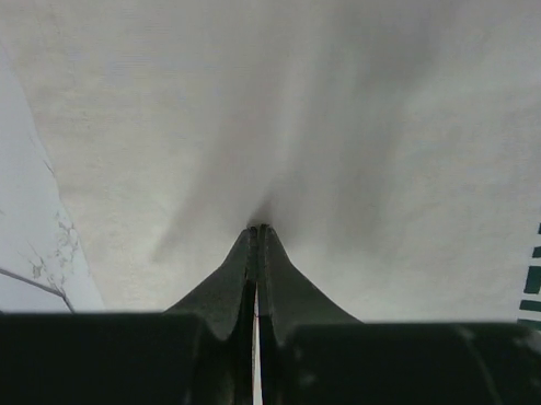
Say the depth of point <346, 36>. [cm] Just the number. 11.6
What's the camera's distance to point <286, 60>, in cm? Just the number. 12.4
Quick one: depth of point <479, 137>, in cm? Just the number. 12.0
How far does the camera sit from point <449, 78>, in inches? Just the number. 4.5
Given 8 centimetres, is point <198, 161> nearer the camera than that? no
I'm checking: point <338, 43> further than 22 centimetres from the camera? no
